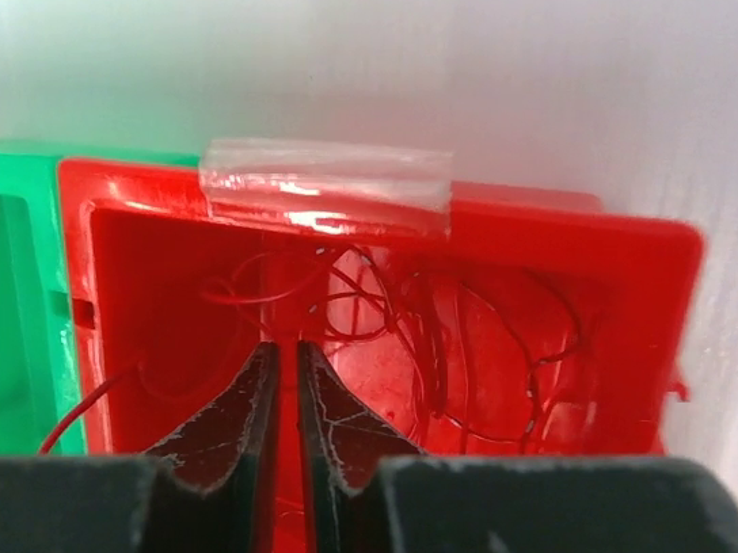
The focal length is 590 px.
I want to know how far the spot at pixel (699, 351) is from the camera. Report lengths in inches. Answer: It's 6.6 in away.
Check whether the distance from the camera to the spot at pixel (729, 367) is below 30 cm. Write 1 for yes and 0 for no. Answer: 1
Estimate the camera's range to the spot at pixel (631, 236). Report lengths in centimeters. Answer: Somewhere near 9.0 cm.
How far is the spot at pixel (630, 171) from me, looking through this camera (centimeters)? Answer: The camera is 16.0 cm from the spot at pixel (630, 171).
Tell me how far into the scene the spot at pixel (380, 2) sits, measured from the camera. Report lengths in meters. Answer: About 0.165 m from the camera.
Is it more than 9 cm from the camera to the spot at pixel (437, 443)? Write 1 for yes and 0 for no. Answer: 1
